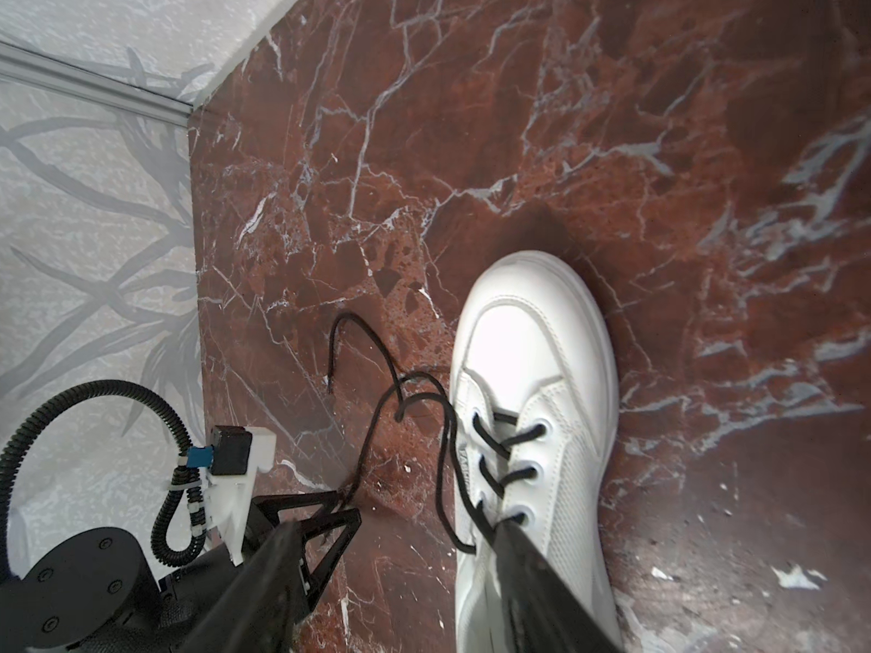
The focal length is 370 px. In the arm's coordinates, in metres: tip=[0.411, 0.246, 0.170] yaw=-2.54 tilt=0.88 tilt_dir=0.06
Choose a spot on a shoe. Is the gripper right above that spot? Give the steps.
Shoe: at (534, 370)
Spot straight below the gripper: (552, 438)
Gap right in the picture ≈ -0.012 m
Gap up in the picture ≈ 0.027 m
Picture right, in the arm's axes = (cos(yaw), sin(yaw)) = (cos(-2.54), sin(-2.54)) = (-0.824, -0.566)
Picture up, in the arm's axes = (-sin(yaw), cos(yaw)) = (0.566, -0.824)
Move = gap right × picture right + gap up × picture up = -0.012 × (-0.824, -0.566) + 0.027 × (0.566, -0.824) = (0.025, -0.015) m
Target = tip + move = (0.411, 0.246) + (0.025, -0.015) = (0.436, 0.231) m
Length of the move = √(0.025² + (-0.015)²) = 0.029 m
Lined up (within 0.02 m)? 0.029 ≥ 0.02, so no
